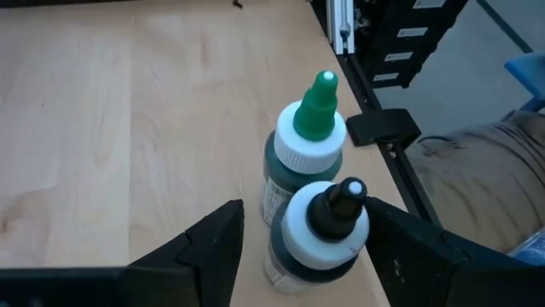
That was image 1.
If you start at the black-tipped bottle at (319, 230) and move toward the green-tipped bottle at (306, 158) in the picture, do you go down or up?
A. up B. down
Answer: A.
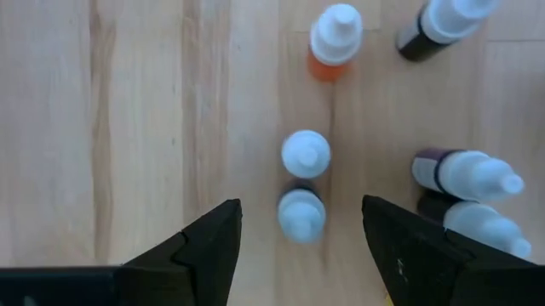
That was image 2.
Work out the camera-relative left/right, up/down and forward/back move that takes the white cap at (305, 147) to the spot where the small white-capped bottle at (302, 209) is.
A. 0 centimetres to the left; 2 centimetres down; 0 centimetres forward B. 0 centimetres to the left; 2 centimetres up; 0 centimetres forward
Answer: A.
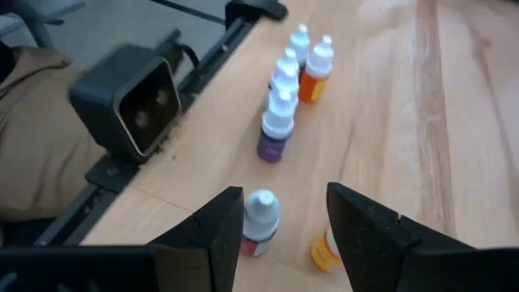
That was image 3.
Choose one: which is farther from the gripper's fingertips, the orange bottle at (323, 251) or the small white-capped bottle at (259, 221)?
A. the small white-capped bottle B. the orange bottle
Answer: B.
